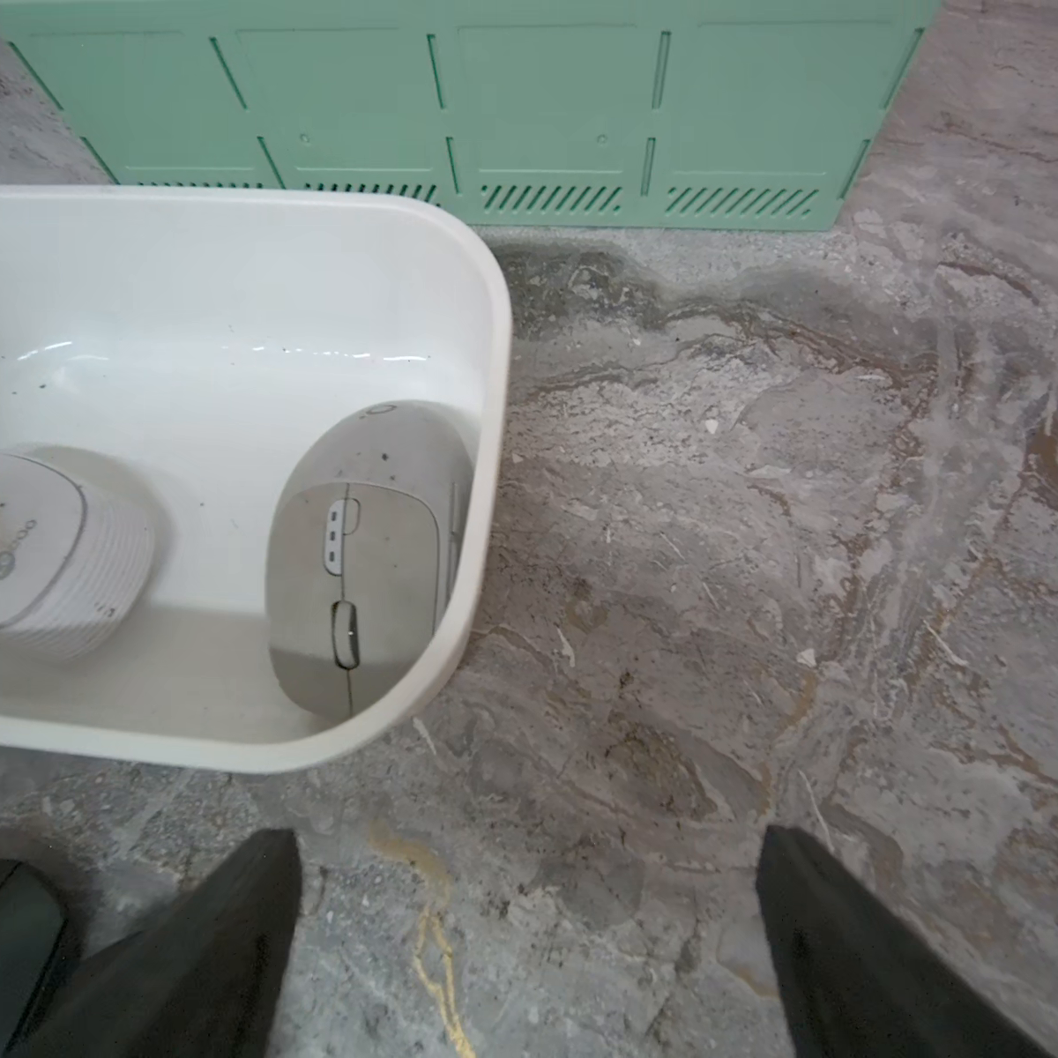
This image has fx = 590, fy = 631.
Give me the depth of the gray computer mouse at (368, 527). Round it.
Close to 18 cm.
